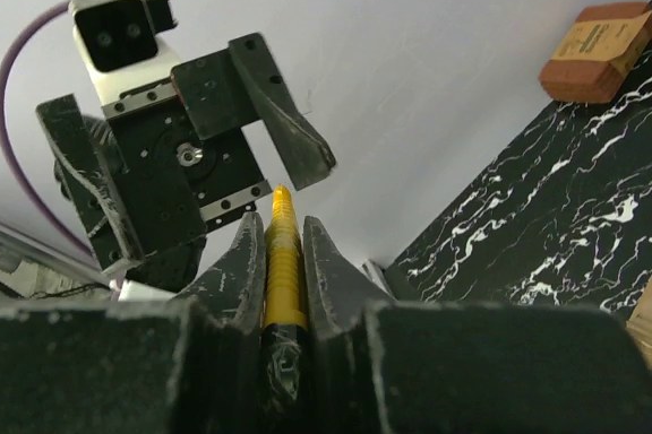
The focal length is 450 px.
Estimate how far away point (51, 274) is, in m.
0.74
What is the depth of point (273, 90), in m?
0.24
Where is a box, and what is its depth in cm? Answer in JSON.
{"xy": [608, 37], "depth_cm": 65.5}
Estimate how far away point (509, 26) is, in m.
0.72
